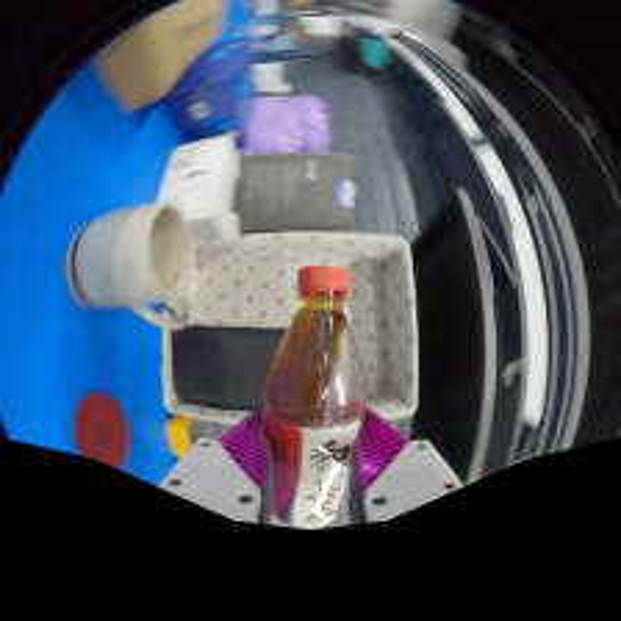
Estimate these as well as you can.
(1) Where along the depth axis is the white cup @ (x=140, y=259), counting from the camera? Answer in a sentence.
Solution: The white cup @ (x=140, y=259) has a depth from the camera of 11.8 cm.
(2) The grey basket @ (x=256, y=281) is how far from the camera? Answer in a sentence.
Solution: Seen from the camera, the grey basket @ (x=256, y=281) lies at a depth of 37.6 cm.
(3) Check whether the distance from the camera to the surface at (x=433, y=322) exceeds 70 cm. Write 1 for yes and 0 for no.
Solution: 0
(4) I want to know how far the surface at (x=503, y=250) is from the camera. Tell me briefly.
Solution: The surface at (x=503, y=250) is at a depth of 41.0 cm.
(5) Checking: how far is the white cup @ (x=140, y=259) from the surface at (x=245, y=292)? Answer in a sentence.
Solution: As the crow flies, the white cup @ (x=140, y=259) to the surface at (x=245, y=292) is 25.4 cm.
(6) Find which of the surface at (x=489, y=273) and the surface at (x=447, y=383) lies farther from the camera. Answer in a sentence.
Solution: Of the surface at (x=489, y=273) and the surface at (x=447, y=383), the one sitting further away is the surface at (x=447, y=383).
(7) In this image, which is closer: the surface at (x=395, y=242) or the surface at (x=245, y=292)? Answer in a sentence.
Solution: Between the surface at (x=395, y=242) and the surface at (x=245, y=292), the one that comes first in depth is the surface at (x=395, y=242).
